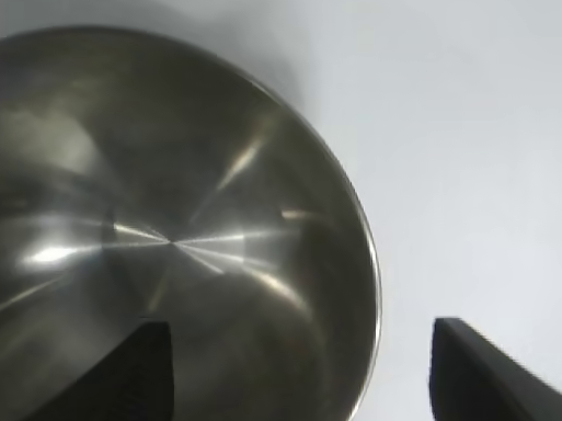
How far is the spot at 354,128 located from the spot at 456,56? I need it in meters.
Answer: 0.061m.
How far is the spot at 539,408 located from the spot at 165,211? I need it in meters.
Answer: 0.209m.
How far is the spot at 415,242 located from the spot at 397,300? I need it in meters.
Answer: 0.033m.
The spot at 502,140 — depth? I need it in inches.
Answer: 11.2in.
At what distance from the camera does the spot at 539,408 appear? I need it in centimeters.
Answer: 8.1cm.
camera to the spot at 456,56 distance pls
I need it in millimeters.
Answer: 280mm.
